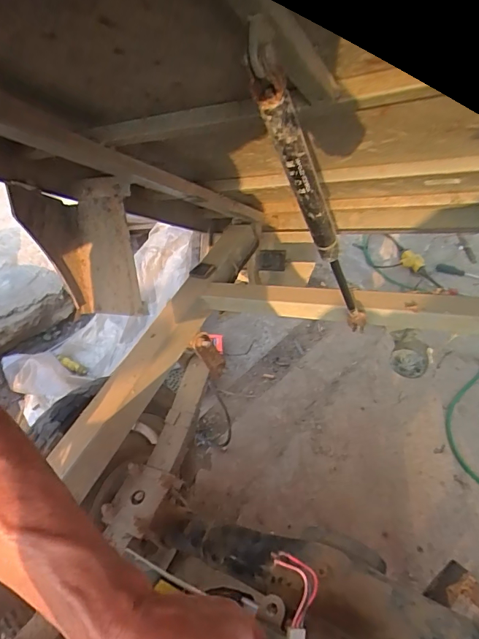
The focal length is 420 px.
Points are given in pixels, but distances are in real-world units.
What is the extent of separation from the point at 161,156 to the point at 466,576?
0.75 m

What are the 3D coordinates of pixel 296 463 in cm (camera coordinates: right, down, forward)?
(13.9, 35.4, 102.2)

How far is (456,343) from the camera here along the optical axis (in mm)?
1332

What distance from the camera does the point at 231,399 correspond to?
3.880 ft

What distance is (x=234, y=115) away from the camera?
42.3 cm

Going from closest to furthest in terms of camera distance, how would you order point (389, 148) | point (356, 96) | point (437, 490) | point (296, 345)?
point (356, 96) < point (389, 148) < point (437, 490) < point (296, 345)

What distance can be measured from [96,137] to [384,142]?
1.167ft

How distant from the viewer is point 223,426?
3.662ft

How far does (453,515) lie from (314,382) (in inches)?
18.38

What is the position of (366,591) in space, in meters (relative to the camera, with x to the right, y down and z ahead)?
(0.150, 0.321, 0.493)

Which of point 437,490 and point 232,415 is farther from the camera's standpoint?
point 232,415

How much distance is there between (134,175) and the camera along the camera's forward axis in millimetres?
590

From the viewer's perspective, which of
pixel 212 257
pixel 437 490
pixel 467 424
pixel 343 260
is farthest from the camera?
pixel 343 260

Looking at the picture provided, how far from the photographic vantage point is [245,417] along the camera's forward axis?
3.743ft

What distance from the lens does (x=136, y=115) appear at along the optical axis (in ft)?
1.55

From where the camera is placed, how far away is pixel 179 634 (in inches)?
10.32

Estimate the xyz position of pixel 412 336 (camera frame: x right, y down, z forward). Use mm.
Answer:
(241, 24, 581)

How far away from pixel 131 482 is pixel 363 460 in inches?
24.06

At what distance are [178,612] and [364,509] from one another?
777 mm

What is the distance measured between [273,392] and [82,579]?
37.78 inches

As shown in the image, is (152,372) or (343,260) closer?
(152,372)

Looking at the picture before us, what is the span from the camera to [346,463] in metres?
1.02
